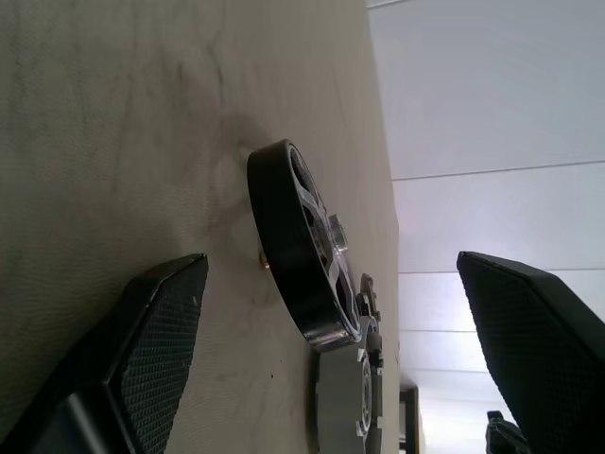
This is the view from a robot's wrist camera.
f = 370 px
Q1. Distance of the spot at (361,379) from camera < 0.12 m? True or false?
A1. false

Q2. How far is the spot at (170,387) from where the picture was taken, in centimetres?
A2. The depth is 8 cm.

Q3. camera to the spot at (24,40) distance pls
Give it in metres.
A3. About 0.07 m from the camera.

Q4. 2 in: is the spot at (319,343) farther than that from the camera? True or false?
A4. true

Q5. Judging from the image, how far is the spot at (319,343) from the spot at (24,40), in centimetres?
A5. approx 11 cm

